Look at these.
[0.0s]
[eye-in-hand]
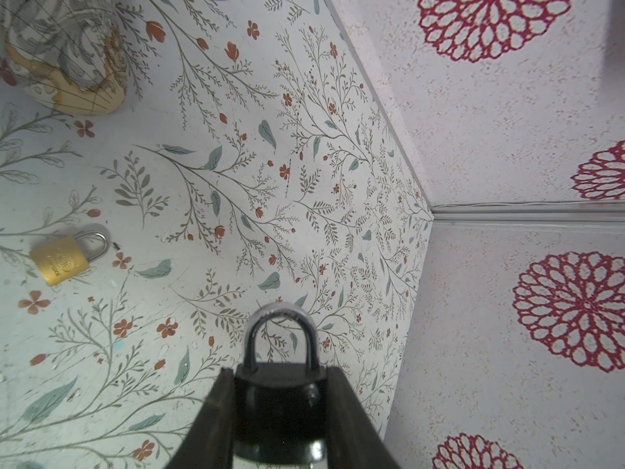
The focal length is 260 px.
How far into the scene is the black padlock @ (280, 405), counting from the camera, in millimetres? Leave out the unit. 80
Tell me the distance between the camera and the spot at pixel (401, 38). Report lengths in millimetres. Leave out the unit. 432
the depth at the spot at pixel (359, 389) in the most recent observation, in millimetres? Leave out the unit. 479
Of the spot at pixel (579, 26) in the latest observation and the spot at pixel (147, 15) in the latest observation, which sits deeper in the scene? spot at pixel (579, 26) in the latest observation
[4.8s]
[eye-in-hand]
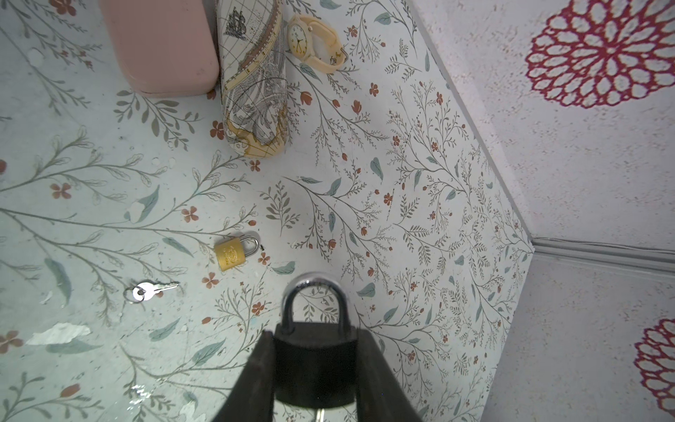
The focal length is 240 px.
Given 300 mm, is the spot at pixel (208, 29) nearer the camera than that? yes
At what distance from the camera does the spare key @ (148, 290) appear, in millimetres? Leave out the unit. 205
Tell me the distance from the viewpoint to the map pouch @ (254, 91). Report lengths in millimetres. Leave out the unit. 207
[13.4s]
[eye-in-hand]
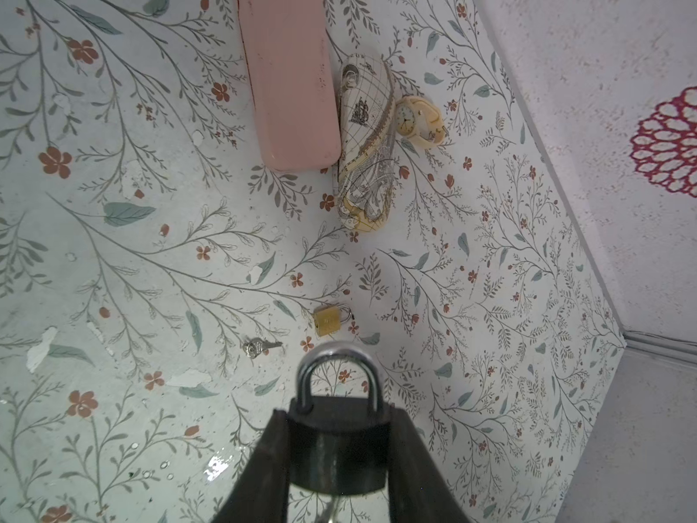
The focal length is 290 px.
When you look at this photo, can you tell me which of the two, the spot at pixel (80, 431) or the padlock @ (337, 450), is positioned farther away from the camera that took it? spot at pixel (80, 431)
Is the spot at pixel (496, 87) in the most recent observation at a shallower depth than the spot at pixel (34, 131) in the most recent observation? no
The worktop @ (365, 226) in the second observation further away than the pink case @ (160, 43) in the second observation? yes
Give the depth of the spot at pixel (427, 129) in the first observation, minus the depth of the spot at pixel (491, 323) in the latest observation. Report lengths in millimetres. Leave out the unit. 129
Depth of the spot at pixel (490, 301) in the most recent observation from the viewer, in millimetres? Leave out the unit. 432
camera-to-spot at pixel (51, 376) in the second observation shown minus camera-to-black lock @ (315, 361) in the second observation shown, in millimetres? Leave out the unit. 96
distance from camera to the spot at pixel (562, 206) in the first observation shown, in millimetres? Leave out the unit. 617
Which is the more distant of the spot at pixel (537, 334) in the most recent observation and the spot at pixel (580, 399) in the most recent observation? spot at pixel (580, 399) in the most recent observation
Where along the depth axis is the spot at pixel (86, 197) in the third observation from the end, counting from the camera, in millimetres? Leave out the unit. 171
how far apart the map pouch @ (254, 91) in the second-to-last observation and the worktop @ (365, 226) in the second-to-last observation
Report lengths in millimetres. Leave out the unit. 206
